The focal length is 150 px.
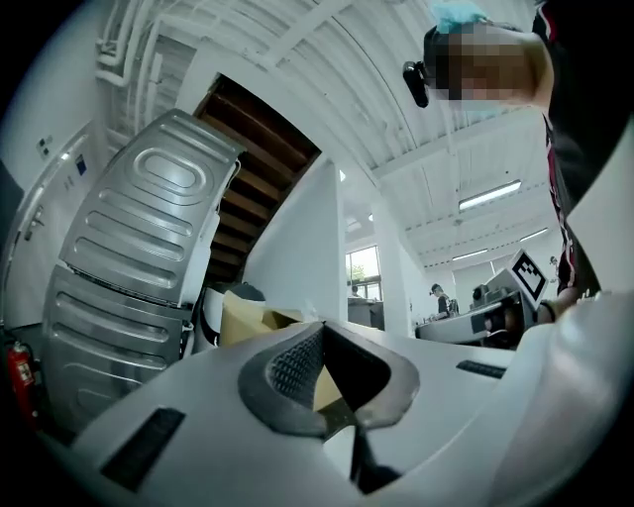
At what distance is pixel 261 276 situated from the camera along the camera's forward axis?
1769 millimetres

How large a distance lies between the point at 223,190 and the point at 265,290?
48.08 inches

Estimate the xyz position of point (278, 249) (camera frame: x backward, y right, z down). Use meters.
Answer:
(-1.680, -0.461, -0.022)

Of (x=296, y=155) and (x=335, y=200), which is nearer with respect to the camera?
(x=335, y=200)

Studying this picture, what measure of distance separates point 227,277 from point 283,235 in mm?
1161

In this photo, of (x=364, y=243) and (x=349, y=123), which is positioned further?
(x=364, y=243)

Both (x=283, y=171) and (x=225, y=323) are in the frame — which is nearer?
(x=225, y=323)

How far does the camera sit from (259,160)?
1315mm

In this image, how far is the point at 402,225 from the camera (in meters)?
2.903

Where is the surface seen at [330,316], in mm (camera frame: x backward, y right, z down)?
(-929, 74, 428)

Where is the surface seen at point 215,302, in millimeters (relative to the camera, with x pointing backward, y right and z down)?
(-967, -782, 391)

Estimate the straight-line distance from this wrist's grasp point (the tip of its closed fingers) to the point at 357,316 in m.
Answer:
1.305

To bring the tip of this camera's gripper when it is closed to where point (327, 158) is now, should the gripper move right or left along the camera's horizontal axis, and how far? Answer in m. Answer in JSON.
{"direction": "right", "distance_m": 0.086}

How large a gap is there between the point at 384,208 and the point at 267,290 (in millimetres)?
1779

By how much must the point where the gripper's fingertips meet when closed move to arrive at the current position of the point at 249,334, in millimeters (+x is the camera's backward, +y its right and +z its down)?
(-291, -223, 203)

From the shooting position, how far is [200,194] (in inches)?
19.41

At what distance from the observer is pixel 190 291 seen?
0.441m

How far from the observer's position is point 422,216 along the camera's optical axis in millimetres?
2600

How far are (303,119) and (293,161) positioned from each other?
494mm

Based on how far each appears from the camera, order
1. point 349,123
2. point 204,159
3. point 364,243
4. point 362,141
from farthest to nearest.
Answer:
point 364,243, point 362,141, point 349,123, point 204,159

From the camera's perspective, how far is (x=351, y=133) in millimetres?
1367

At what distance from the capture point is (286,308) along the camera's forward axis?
125.0 cm

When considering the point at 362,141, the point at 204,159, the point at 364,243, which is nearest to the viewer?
the point at 204,159

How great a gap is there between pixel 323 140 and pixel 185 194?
1.296 m

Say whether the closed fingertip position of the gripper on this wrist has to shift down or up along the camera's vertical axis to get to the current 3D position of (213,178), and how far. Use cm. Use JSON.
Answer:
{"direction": "up", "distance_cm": 37.3}

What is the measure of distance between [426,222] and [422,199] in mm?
822

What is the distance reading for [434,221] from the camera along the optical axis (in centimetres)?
268.8
